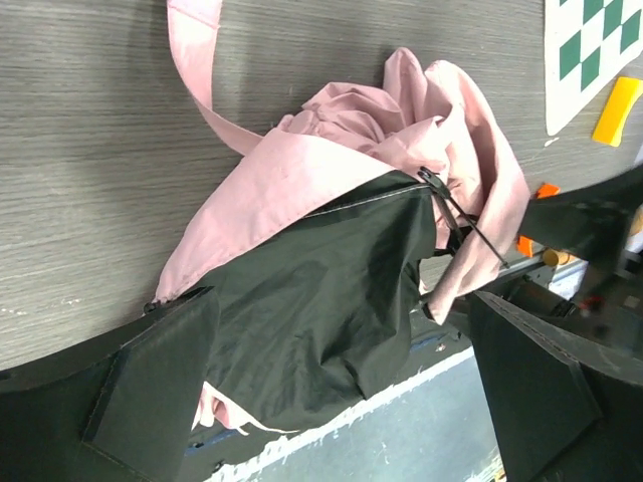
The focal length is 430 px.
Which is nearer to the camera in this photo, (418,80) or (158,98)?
(158,98)

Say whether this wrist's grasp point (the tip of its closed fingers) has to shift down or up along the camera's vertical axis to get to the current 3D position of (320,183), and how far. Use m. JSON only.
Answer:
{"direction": "up", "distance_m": 0.041}

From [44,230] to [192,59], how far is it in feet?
0.36

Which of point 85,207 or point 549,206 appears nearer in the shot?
point 85,207

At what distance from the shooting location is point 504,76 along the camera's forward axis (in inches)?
14.36

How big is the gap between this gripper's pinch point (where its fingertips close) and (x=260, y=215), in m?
0.05

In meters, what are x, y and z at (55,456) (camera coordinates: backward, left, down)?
(-0.070, 0.041, 0.034)

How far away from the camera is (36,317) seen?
0.23 meters

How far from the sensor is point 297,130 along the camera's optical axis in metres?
0.24

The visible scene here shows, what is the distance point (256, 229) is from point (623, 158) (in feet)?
2.10

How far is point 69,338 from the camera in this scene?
0.25 metres

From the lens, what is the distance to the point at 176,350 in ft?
0.38

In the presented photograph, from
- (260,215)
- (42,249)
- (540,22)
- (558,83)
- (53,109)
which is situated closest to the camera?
(260,215)

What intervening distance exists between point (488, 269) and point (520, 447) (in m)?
0.17

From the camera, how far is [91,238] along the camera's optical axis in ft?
0.76

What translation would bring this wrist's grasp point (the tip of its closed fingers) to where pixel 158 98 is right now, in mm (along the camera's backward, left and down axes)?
(-70, 87, -89)

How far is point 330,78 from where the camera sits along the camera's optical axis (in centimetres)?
27.0

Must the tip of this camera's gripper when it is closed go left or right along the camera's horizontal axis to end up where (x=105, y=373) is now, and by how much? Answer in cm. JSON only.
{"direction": "left", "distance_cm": 4.7}

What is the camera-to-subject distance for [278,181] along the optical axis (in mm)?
173

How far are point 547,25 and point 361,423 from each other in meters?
0.43

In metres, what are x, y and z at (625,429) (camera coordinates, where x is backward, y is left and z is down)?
(-0.062, -0.046, 0.029)

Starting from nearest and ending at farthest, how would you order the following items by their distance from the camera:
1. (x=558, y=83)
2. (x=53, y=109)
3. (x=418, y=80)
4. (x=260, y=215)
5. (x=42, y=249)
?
(x=260, y=215) → (x=53, y=109) → (x=42, y=249) → (x=418, y=80) → (x=558, y=83)

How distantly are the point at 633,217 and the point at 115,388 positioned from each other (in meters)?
0.28

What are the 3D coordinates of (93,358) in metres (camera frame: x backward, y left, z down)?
(-0.086, 0.044, 0.023)

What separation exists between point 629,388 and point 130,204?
0.754ft

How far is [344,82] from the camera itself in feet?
0.85

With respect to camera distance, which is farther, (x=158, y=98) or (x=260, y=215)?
(x=158, y=98)
